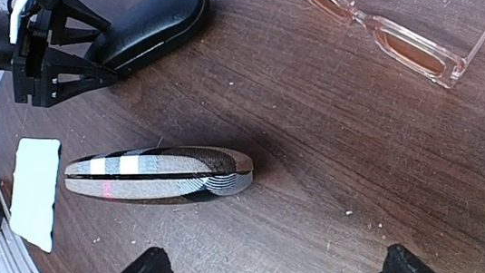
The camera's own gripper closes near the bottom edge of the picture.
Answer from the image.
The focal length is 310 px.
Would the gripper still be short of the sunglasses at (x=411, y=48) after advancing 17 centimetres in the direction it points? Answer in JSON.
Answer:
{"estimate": false}
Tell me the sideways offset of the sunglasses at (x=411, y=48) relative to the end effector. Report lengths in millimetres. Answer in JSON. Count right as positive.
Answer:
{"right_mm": 81}
